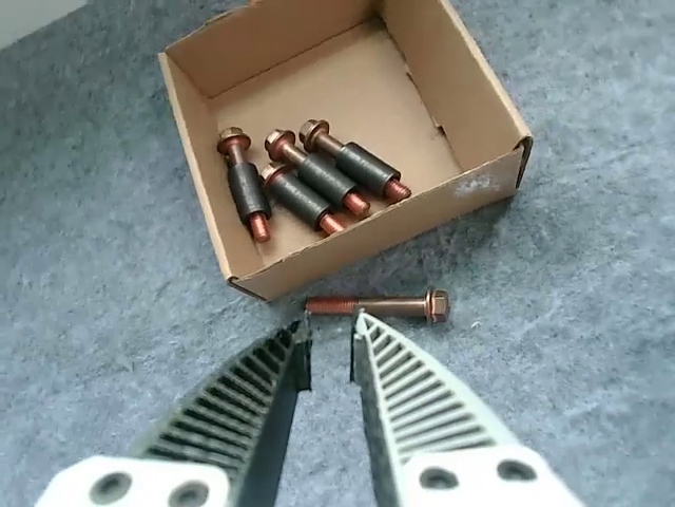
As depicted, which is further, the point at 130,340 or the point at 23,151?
the point at 23,151

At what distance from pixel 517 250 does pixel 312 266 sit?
10.5cm

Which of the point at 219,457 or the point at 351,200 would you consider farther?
the point at 351,200

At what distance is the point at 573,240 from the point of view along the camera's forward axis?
23.9 cm

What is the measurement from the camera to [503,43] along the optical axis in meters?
0.28

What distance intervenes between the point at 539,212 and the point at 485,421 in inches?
7.32

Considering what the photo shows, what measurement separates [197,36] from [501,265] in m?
0.21

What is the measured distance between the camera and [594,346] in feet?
0.73

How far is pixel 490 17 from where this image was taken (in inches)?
11.37

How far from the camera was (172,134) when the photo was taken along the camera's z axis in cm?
32.3

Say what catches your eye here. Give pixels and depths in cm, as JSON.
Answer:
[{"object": "grey carpeted table", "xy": [591, 317], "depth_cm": 22.7}, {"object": "loose copper-coloured flanged bolt", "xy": [374, 306], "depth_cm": 24.7}, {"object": "open brown cardboard box", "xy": [422, 217], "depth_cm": 23.8}]

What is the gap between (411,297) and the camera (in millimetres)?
242

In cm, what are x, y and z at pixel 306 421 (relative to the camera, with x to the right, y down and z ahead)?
(-1.6, 8.7, 24.6)

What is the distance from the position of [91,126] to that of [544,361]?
0.33 meters

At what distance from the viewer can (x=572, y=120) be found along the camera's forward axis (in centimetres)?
25.7

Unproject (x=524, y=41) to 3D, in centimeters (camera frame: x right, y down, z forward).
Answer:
(10.9, -12.3, 27.8)

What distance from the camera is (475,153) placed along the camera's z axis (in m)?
0.25

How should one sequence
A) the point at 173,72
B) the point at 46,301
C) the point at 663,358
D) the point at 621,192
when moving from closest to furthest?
the point at 663,358 < the point at 621,192 < the point at 173,72 < the point at 46,301
